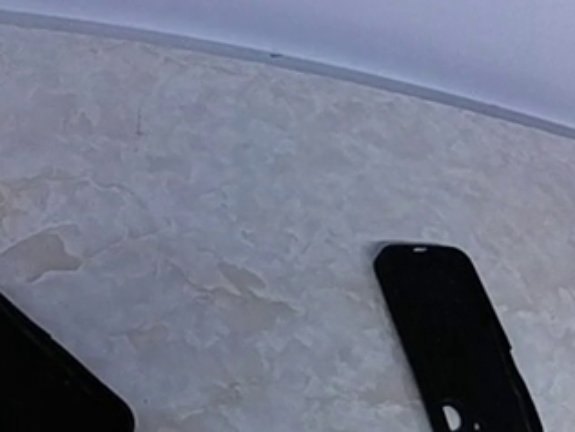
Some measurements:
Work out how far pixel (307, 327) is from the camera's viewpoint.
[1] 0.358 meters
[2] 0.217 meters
1
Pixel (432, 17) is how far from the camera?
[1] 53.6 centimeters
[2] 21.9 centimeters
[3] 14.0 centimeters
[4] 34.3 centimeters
1
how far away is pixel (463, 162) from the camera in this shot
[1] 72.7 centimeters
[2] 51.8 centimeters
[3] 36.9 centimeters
2
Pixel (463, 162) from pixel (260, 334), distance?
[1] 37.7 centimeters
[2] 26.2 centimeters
2
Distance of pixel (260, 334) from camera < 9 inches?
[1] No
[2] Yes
1
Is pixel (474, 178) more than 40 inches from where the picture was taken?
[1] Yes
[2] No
2
